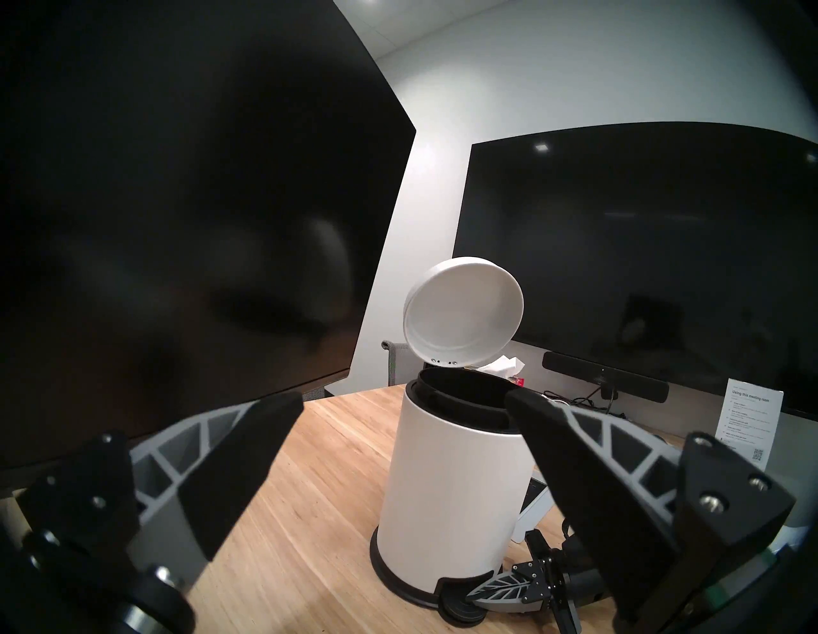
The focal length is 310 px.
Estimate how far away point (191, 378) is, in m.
0.206
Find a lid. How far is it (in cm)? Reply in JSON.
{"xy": [464, 305], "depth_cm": 46.7}
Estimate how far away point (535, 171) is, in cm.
131.2
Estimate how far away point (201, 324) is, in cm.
20.2
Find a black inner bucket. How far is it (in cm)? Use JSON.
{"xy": [450, 399], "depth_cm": 30.6}
